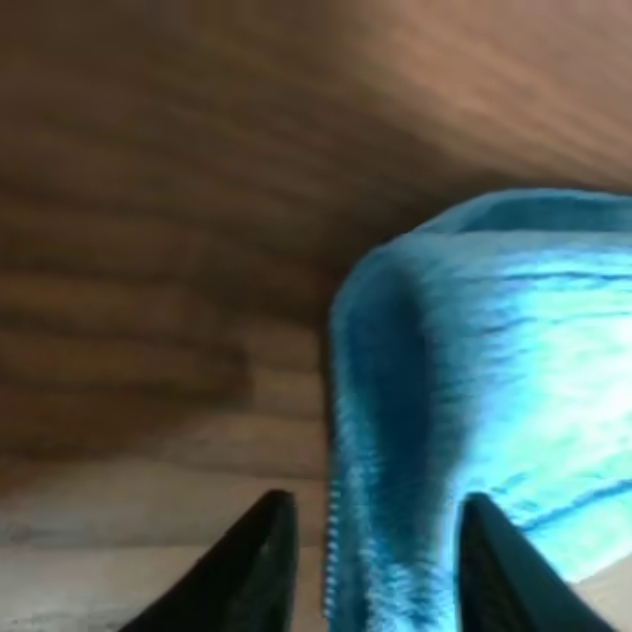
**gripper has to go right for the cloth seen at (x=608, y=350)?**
yes

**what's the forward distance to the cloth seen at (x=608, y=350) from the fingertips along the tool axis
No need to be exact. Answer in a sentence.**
The remaining forward travel before the fingers are even with the cloth seen at (x=608, y=350) is 7 centimeters.

